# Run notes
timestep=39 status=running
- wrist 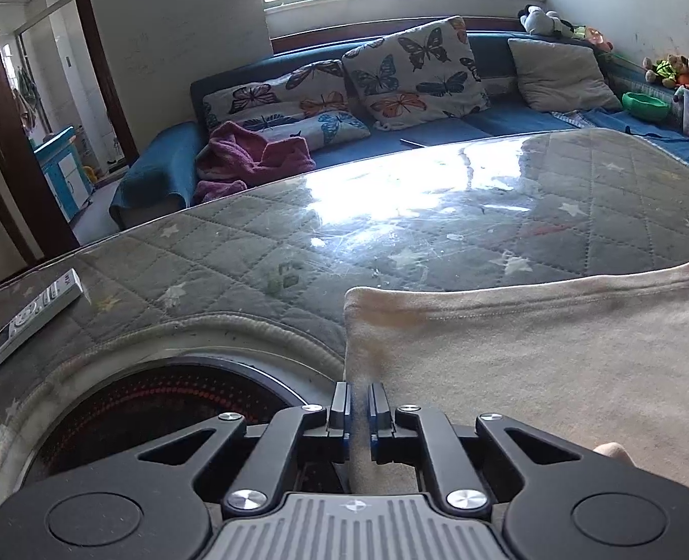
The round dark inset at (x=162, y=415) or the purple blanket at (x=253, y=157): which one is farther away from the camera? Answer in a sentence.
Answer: Of the round dark inset at (x=162, y=415) and the purple blanket at (x=253, y=157), the one sitting further away is the purple blanket.
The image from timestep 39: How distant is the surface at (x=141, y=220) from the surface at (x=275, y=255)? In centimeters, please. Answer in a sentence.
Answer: The distance separating the surface at (x=275, y=255) and the surface at (x=141, y=220) is roughly 86.8 centimeters.
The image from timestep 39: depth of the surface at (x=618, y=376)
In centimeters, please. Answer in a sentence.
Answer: The depth of the surface at (x=618, y=376) is 14.7 centimeters.
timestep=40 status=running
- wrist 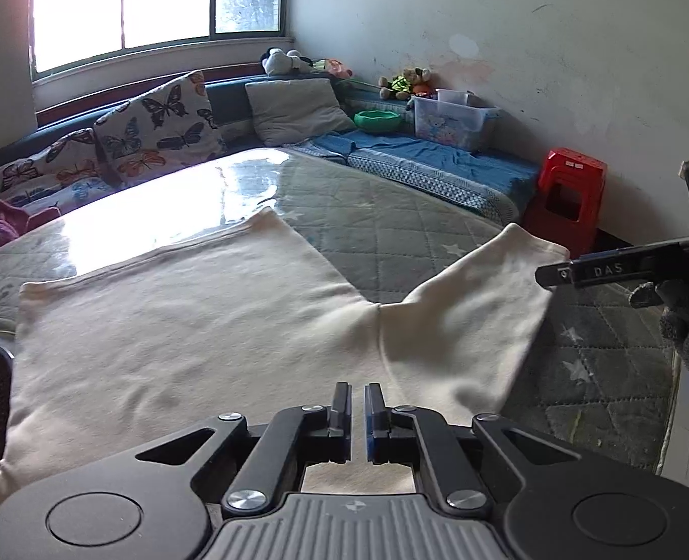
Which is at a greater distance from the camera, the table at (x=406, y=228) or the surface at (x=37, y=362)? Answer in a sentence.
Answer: Of the table at (x=406, y=228) and the surface at (x=37, y=362), the one with the larger depth is the table at (x=406, y=228).
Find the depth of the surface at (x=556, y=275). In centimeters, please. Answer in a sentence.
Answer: The photo places the surface at (x=556, y=275) at a depth of 25.6 centimeters.
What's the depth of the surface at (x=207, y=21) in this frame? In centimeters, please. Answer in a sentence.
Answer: From the lens, the surface at (x=207, y=21) is about 216.0 centimeters away.
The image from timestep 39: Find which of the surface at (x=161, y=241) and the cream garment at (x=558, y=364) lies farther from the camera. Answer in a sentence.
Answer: Between the surface at (x=161, y=241) and the cream garment at (x=558, y=364), the more distant from the lens is the surface at (x=161, y=241).
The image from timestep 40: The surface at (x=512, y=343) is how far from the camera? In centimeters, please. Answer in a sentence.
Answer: From where the picture was taken, the surface at (x=512, y=343) is about 23.7 centimeters away.
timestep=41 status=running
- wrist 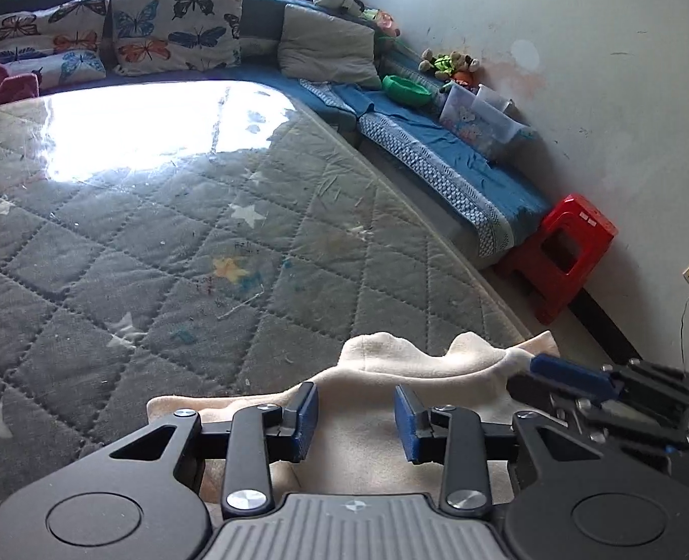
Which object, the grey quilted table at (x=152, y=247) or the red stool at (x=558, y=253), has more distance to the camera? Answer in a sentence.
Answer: Of the grey quilted table at (x=152, y=247) and the red stool at (x=558, y=253), the more distant from the viewpoint is the red stool.
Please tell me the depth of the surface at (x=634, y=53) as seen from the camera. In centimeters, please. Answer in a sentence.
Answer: The surface at (x=634, y=53) has a depth from the camera of 108.5 centimeters.
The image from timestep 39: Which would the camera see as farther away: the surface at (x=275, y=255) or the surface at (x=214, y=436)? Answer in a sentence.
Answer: When the surface at (x=275, y=255) and the surface at (x=214, y=436) are compared by camera distance, the farther is the surface at (x=275, y=255).
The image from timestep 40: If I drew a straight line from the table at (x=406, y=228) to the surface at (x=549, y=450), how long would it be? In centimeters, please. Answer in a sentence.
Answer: A string stretched from the table at (x=406, y=228) to the surface at (x=549, y=450) would measure 32.9 centimeters.
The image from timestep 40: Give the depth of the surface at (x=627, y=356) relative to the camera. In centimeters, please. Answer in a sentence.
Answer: The distance between the camera and the surface at (x=627, y=356) comes out to 23.1 centimeters.
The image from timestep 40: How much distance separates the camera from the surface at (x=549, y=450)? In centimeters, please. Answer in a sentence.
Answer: Relative to the camera, the surface at (x=549, y=450) sits at a depth of 7.3 centimeters.
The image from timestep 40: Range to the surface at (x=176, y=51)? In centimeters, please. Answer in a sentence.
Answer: The surface at (x=176, y=51) lies at roughly 204.8 centimeters from the camera.
